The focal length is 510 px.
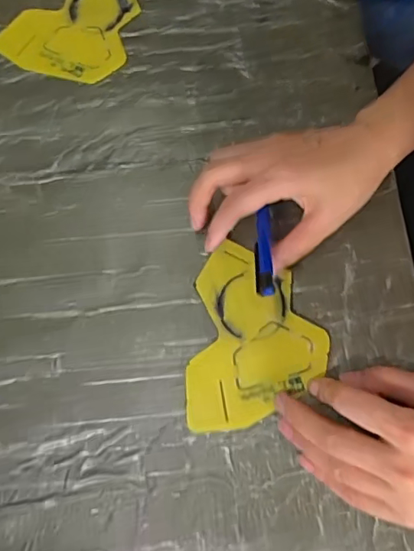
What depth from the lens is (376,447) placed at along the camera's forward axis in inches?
12.12

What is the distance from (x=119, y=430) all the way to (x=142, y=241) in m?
0.132

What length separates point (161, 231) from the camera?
0.396 meters

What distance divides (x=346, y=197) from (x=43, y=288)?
23.0 centimetres

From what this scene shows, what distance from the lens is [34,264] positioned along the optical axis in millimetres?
402

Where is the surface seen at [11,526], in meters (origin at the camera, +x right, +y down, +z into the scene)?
(-0.121, 0.154, 0.370)

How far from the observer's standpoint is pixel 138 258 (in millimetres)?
394

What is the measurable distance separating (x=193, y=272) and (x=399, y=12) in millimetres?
544

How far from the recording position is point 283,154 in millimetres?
340

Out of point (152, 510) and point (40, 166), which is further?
point (40, 166)

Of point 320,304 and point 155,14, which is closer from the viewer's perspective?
point 320,304

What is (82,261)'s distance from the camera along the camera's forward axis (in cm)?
39.8

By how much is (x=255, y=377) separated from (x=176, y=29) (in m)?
0.297

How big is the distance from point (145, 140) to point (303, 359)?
210mm

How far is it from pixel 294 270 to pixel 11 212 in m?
0.222

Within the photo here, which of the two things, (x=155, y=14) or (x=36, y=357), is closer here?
(x=36, y=357)

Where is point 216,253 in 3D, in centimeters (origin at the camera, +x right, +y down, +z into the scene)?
(0.8, -1.9, 38.0)

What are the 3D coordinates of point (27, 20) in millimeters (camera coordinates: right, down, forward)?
(-154, -224, 437)

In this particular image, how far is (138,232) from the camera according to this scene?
0.398 metres

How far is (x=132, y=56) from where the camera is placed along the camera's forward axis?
1.394ft

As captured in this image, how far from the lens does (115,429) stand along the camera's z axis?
1.228ft
